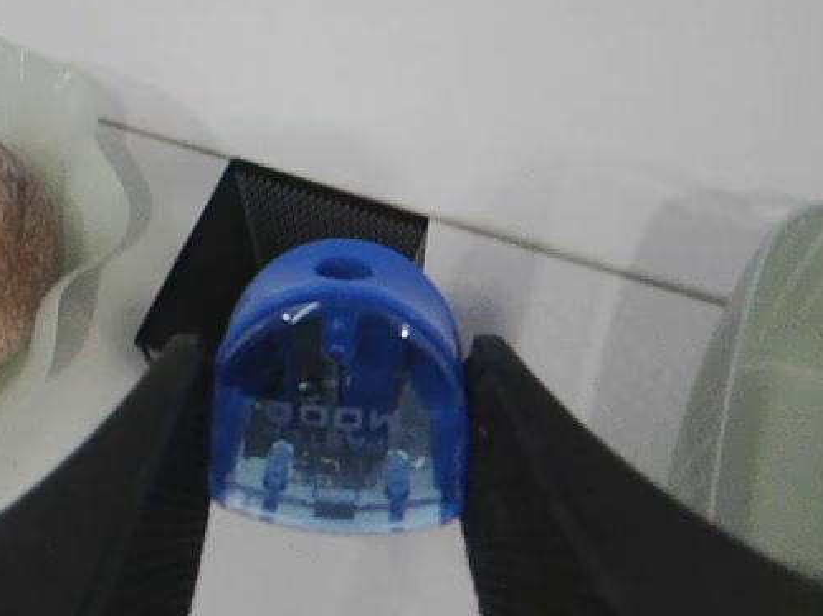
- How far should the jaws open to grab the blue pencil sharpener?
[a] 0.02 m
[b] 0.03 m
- b
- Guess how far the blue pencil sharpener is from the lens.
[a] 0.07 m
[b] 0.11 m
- b
